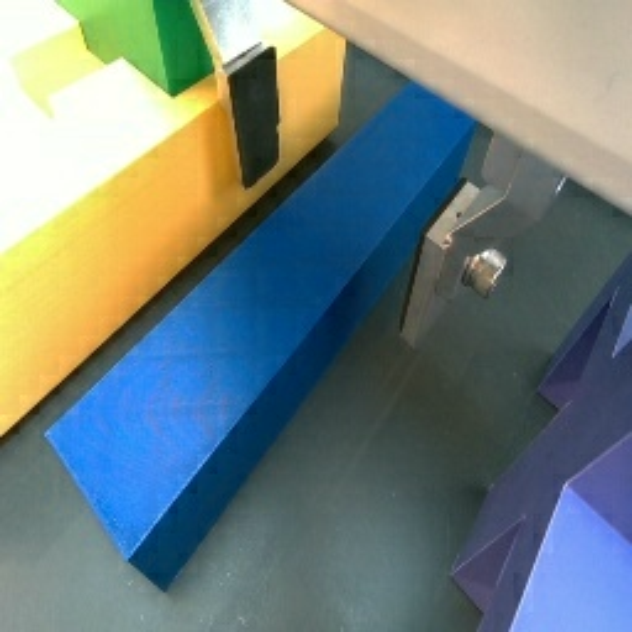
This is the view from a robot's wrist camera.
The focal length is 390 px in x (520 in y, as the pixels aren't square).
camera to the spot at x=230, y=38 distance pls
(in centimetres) Around 14.7 cm
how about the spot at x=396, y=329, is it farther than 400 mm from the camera Nope
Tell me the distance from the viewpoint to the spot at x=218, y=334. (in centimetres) Around 12.1 cm
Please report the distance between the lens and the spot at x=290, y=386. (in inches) Around 5.2 in
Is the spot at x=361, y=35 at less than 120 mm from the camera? Yep
